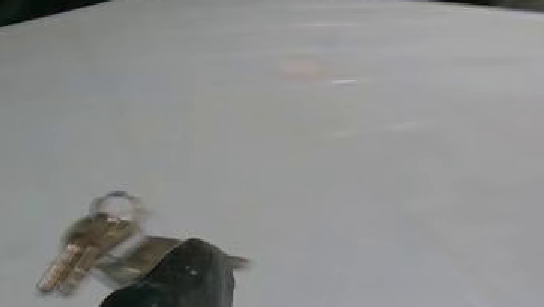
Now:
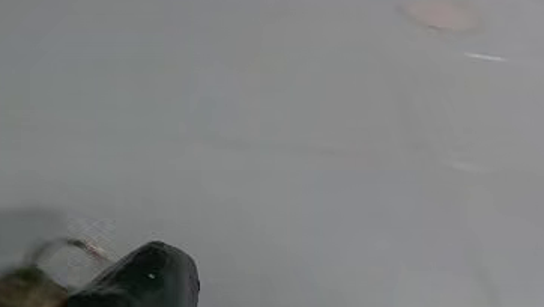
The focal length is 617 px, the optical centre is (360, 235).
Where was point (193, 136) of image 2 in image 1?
[142, 149]
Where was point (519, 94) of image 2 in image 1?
[348, 94]
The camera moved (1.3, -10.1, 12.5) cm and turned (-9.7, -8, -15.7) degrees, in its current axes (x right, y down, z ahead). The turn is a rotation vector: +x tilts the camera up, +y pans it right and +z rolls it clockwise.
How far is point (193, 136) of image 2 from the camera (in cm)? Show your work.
In image 1: (142, 149)
Lens distortion: small
Corrected for the turn = (142, 149) rotated by (9.7, 8, 15.7) degrees = (272, 0)
Parallax in y = 0 - 136 = -136 px
Pixels from centre = 0 - 235 = -235 px
Depth = (focal length * move down - pixels from centre * move ahead) / parallax = (617 * (-10.1) - (-235) * 12.5) / (-136) = (-6231.7 - (-2937.5)) / (-136) = -3294.2 / (-136) = 24.2 cm
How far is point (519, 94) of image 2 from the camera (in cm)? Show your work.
In image 1: (348, 94)
Lens distortion: small
Corrected for the turn = (348, 94) rotated by (9.7, 8, 15.7) degrees = (492, -8)
Parallax in y = -8 - 94 = -102 px
Pixels from centre = -8 - 235 = -243 px
Depth = (focal length * move down - pixels from centre * move ahead) / parallax = (617 * (-10.1) - (-243) * 12.5) / (-102) = (-6231.7 - (-3037.5)) / (-102) = -3194.2 / (-102) = 31.3 cm
